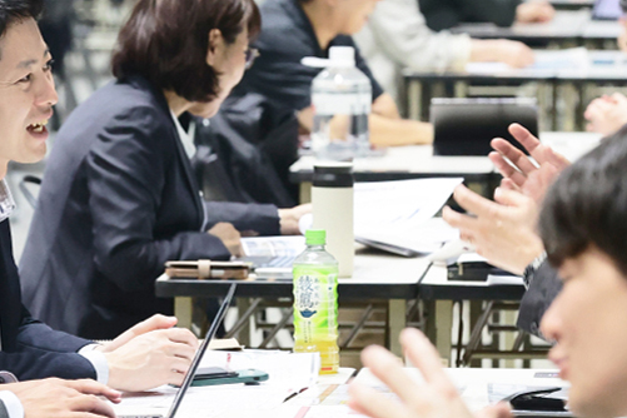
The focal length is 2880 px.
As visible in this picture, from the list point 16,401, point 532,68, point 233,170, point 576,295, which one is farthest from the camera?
point 532,68

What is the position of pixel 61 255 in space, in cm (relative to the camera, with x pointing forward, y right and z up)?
(554, -49, -9)

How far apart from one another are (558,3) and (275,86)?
6208mm

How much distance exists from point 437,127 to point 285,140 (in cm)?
43

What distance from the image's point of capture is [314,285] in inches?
173

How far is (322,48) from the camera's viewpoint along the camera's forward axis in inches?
313

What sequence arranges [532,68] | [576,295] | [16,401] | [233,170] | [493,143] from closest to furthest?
[576,295], [16,401], [493,143], [233,170], [532,68]

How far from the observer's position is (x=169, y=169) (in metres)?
5.62

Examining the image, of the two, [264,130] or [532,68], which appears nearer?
[264,130]

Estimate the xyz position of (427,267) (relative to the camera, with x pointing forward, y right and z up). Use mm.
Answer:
(5445, 215, -110)

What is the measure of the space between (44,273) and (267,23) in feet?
7.95

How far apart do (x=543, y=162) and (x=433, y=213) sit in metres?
1.60

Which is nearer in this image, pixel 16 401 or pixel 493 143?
pixel 16 401

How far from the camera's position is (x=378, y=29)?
9.81 m

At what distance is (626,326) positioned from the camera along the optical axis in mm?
2079

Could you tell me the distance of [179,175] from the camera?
566 cm

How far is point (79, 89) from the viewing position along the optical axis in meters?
16.9

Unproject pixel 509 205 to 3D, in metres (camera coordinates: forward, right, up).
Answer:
(4.40, 0.30, 0.00)

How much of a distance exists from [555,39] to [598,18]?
62 centimetres

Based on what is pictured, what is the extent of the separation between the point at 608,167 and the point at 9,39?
2.54 metres

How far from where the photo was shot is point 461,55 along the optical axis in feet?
32.2

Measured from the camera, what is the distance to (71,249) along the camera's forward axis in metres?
5.54

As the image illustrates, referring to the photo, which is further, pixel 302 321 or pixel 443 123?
pixel 443 123
